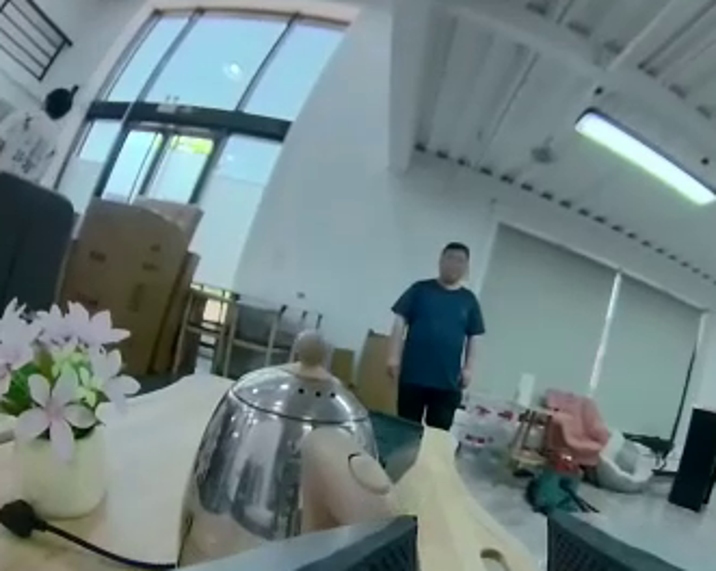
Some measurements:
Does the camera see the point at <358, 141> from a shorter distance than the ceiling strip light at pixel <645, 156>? No
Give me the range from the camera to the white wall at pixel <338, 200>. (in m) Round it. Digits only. 3.56
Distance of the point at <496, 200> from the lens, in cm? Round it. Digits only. 337
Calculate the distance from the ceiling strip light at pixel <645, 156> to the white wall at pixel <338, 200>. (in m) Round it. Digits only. 2.81
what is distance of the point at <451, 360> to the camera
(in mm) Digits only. 2098
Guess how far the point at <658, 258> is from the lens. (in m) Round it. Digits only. 3.02
